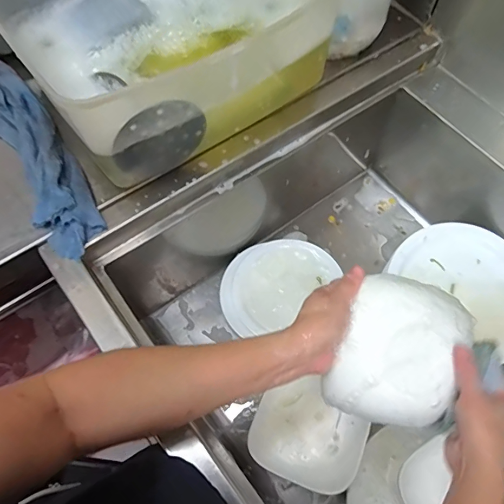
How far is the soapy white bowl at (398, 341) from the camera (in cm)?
41.8
